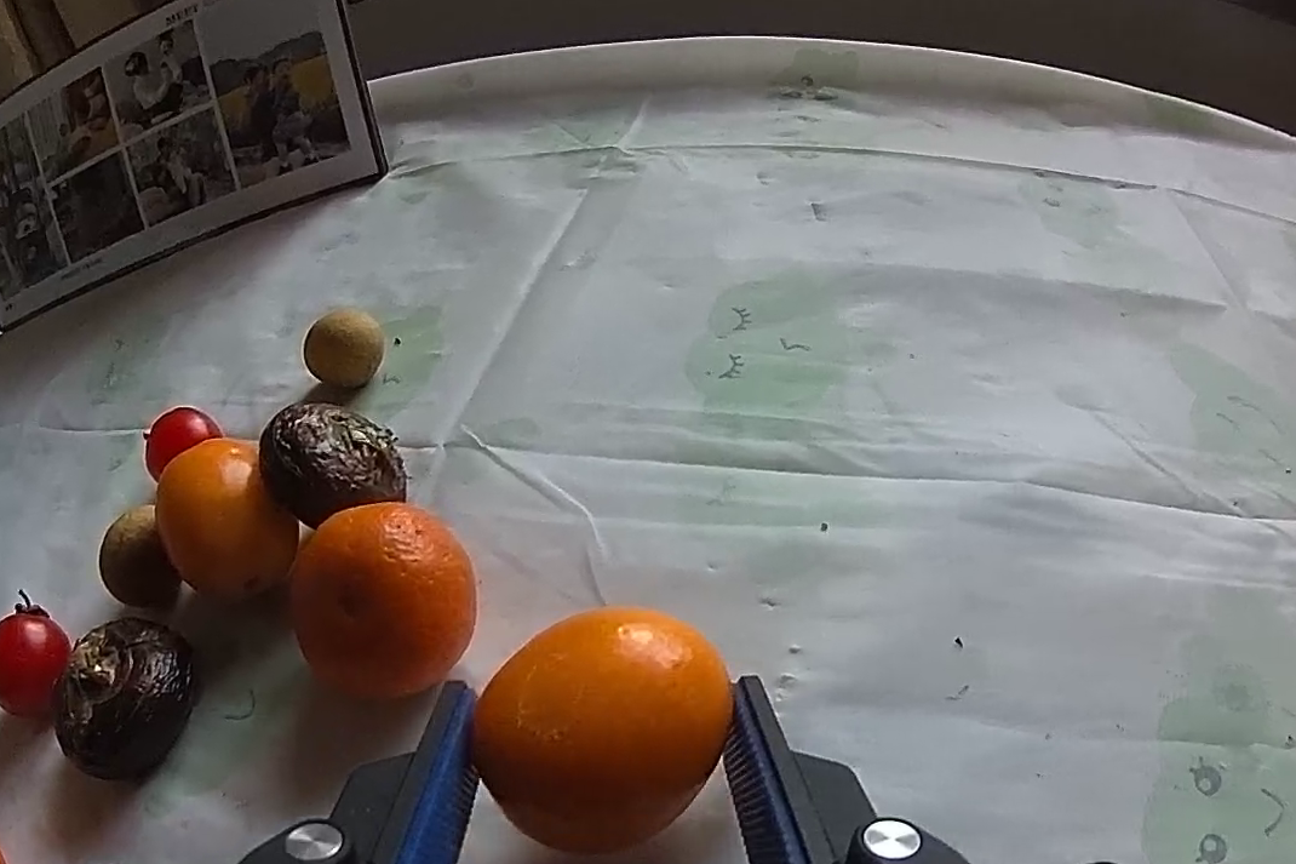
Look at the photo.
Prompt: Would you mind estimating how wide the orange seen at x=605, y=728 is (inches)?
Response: About 1.6in

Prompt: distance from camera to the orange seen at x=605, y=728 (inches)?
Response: About 3.9in

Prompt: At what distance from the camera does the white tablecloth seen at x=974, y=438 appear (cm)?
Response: About 17.0cm

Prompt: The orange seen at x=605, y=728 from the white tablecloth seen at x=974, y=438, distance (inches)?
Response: About 5.0in

